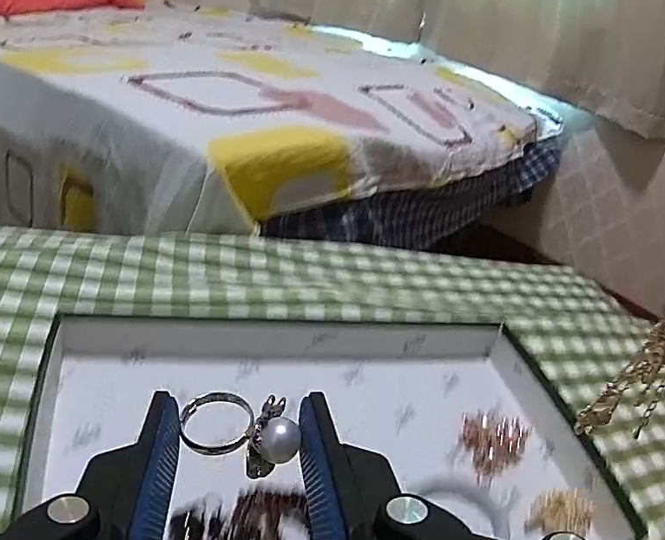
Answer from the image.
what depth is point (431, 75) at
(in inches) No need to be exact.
59
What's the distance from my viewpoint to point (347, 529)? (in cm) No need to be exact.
7
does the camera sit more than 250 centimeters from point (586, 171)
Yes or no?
No.
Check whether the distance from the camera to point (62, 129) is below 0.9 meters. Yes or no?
Yes.
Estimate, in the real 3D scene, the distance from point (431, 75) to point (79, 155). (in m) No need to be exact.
1.17
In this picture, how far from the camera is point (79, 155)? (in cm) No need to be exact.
60
